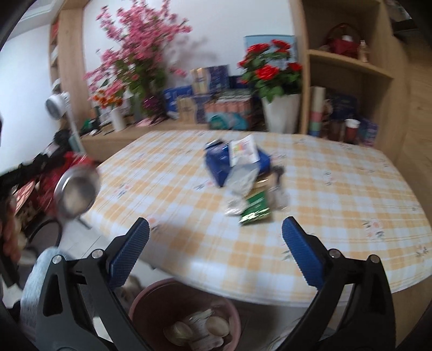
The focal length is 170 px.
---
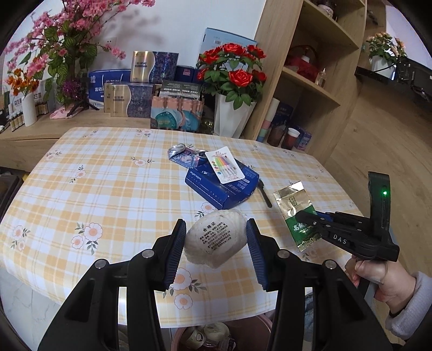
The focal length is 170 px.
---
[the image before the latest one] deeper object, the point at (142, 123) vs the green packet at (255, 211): the point at (142, 123)
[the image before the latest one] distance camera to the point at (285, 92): 54.6 cm
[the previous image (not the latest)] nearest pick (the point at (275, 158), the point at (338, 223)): the point at (338, 223)
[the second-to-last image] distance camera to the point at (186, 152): 56.5 cm
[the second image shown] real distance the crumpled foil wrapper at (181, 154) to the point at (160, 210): 19.7 cm
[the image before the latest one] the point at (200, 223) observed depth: 30.3 cm
